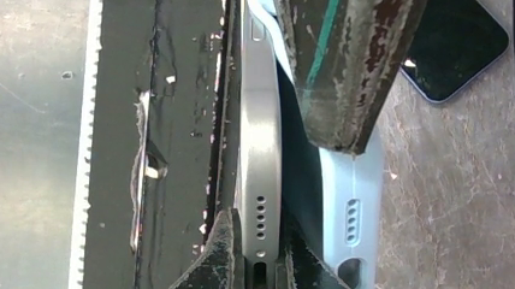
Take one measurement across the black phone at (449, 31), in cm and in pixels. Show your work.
Actual size ≈ 7.1 cm
Endpoints: (405, 75), (479, 3)
Size in pixels = sqrt((479 - 405)^2 + (75 - 3)^2) = 103 px
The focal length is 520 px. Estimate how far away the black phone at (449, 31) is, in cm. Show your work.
Distance from the camera = focal length * actual size / size in pixels = 520 * 7.1 / 103 = 35.8 cm
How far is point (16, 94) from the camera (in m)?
0.480
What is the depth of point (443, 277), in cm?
37.9
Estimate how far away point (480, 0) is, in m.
0.370
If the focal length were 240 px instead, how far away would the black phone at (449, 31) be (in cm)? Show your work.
Distance from the camera = focal length * actual size / size in pixels = 240 * 7.1 / 103 = 16.5 cm
